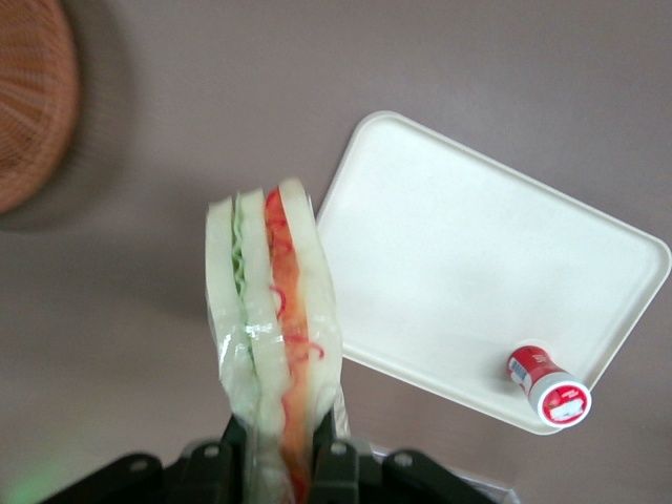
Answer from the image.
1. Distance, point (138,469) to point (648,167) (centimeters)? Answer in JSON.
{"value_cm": 52.3}
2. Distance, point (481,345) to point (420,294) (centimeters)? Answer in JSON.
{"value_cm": 9.9}
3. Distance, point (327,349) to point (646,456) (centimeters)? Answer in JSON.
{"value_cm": 56.6}
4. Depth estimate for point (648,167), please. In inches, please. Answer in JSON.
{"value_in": 16.9}
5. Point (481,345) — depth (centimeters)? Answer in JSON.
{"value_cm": 47.8}
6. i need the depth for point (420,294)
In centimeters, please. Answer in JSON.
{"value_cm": 46.2}
